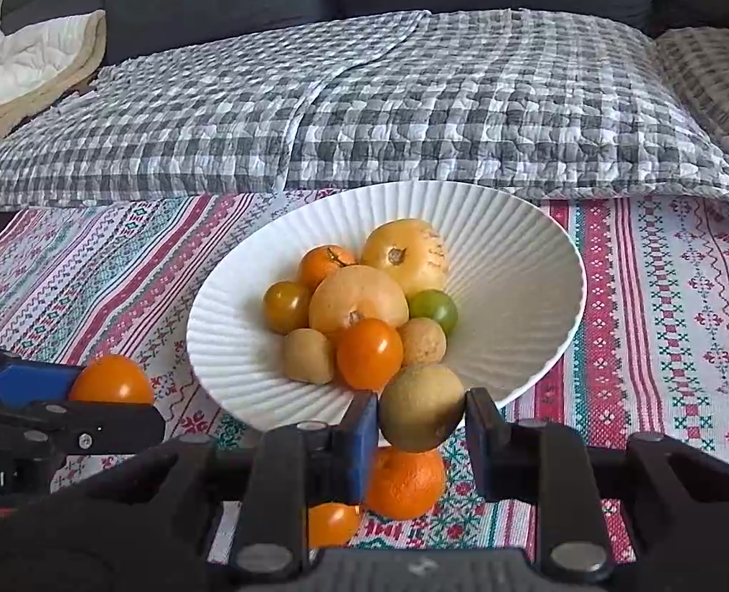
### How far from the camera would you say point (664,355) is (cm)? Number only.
24.8

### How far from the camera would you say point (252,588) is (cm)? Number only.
5.3

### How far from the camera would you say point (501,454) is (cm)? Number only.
9.7

